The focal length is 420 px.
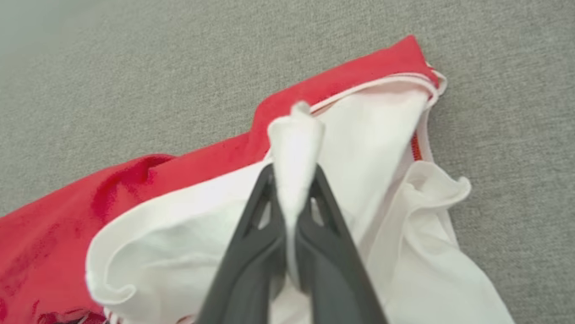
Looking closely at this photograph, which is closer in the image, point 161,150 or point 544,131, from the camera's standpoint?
point 544,131

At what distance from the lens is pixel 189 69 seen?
277mm

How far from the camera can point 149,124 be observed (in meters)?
0.270

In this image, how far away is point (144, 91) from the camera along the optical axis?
289 millimetres

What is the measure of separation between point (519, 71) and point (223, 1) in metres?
0.205

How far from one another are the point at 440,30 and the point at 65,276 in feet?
0.733

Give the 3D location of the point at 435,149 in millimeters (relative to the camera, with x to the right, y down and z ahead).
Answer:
(64, -6, 184)

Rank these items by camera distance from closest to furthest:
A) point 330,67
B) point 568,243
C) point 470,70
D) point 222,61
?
1. point 568,243
2. point 470,70
3. point 330,67
4. point 222,61

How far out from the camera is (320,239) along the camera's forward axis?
79 millimetres

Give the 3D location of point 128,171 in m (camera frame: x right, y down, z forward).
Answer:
(-0.085, 0.005, 0.220)

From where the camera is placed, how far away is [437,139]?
0.185 metres

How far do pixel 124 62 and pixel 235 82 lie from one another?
120 mm

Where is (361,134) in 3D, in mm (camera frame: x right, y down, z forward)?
(24, -9, 137)

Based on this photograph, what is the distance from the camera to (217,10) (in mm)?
297

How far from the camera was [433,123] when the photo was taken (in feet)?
0.617

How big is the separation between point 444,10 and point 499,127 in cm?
7.3

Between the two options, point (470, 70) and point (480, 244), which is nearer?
point (480, 244)

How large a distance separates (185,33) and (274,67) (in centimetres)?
9.7

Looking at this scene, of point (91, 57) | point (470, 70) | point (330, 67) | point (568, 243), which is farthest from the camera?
point (91, 57)

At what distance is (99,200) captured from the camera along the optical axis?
0.215 meters

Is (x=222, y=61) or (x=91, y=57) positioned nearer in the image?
(x=222, y=61)

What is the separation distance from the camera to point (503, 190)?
16.6 cm

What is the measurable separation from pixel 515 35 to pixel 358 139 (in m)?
0.109
